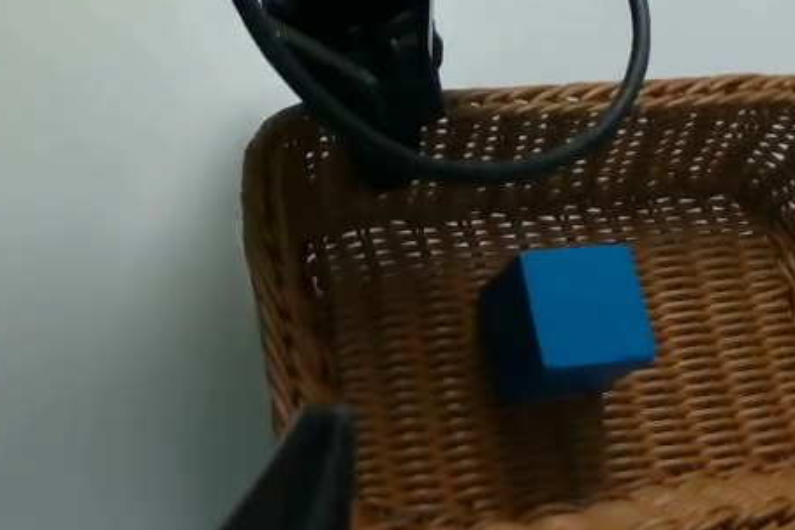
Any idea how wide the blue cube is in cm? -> 7.6
